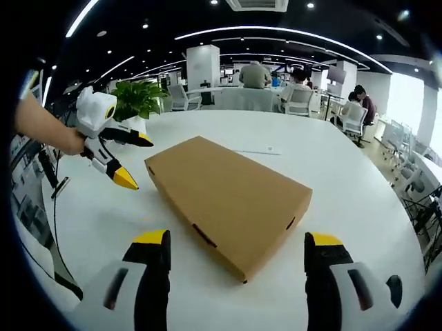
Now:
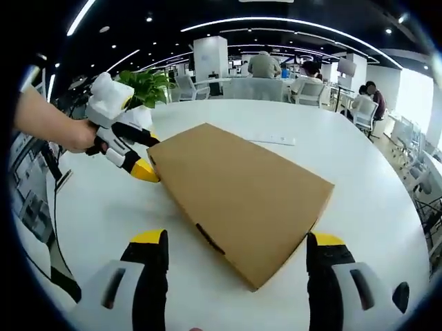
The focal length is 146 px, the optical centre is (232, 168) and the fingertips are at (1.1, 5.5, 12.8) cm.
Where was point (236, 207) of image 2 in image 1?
[225, 209]
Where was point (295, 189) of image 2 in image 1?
[275, 194]
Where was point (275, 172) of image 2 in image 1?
[259, 180]
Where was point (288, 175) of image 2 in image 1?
[270, 182]
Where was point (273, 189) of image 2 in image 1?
[257, 195]
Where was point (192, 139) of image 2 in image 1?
[186, 151]
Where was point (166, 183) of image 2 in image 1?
[165, 189]
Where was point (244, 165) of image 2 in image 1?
[232, 175]
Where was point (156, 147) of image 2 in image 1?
[154, 159]
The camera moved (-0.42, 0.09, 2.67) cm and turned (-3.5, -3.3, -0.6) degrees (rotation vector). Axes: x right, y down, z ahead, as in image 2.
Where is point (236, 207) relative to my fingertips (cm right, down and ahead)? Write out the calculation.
Same point in image 1: (225, 209)
Lens distortion: small
Corrected for the turn = (225, 209) rotated by (3.5, 3.3, 0.6) degrees = (233, 199)
Parallax in y = 199 - 207 = -8 px, too small to triangulate
Estimated depth ≈ 14.1 cm
Right of the camera = (x - centre x) * depth / focal length = (236 - 232) * 14.1 / 146 = 0.4 cm
Down from the camera = (y - centre y) * depth / focal length = (207 - 168) * 14.1 / 146 = 3.8 cm
From the fingertips = (right, down, depth) - fingertips = (0.4, 3.8, 14.1) - (1.1, 5.5, 12.8) = (-0.7, -1.7, 1.3) cm
Would closing now pinch that exact spot? maybe
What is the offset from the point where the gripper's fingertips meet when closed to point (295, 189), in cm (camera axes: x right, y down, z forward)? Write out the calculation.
Same point in image 1: (275, 194)
Lens distortion: too large to triangulate
Estimated depth ≈ 15.5 cm
Right of the camera ≈ 7.2 cm
Down from the camera ≈ 2.5 cm
From the fingertips = (right, down, depth) - fingertips = (7.2, 2.5, 15.5) - (1.1, 5.5, 12.8) = (6.1, -3.0, 2.7) cm
Would closing now pinch that exact spot? no
